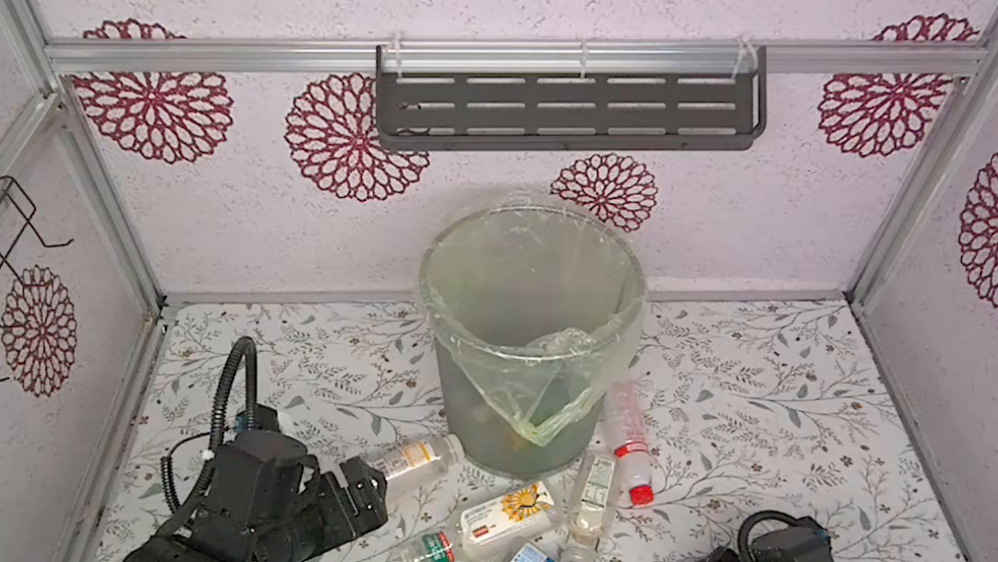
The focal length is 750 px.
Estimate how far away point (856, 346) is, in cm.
118.0
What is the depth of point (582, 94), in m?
0.951
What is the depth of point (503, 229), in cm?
96.0
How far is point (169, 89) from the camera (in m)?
0.997
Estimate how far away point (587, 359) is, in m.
0.790
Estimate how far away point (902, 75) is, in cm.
99.3
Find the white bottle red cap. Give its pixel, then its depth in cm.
(625, 415), 102.0 cm
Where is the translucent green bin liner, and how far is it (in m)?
(558, 292), 0.970 m
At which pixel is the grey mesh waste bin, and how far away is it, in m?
(533, 327), 0.809 m
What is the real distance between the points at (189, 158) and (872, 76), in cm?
94.9
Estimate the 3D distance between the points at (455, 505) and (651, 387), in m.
0.354
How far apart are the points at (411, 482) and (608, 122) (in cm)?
53.1
